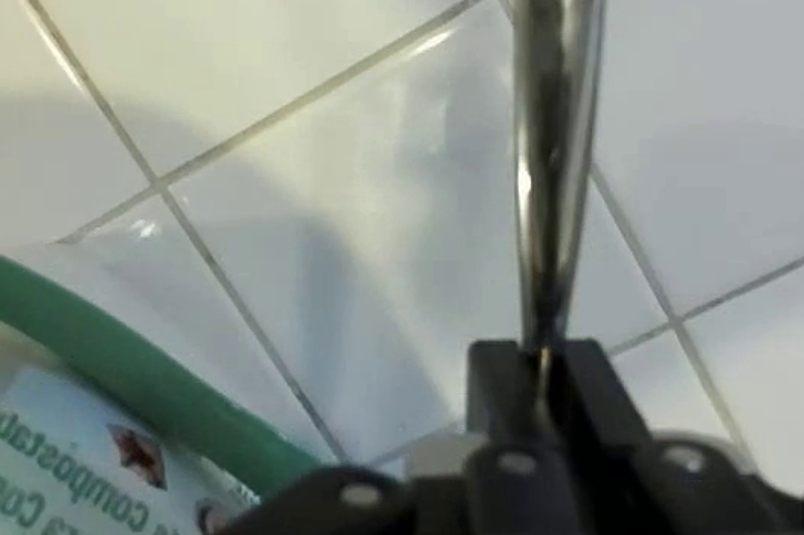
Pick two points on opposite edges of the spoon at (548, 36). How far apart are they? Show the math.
Actual size ~ 1.2 cm
Endpoints: (514, 35), (601, 39)
Size in the image = sqrt((601 - 514)**2 + (39 - 35)**2) = 87 px
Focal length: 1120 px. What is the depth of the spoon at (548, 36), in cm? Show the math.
Depth = focal length * actual size / size in the image = 1120 * 1.2 / 87 = 15.4 cm
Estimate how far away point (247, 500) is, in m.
0.278
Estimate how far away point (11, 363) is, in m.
0.248
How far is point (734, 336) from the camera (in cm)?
33.7
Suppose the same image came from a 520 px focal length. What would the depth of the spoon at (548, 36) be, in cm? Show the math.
Depth = focal length * actual size / size in the image = 520 * 1.2 / 87 = 7.2 cm
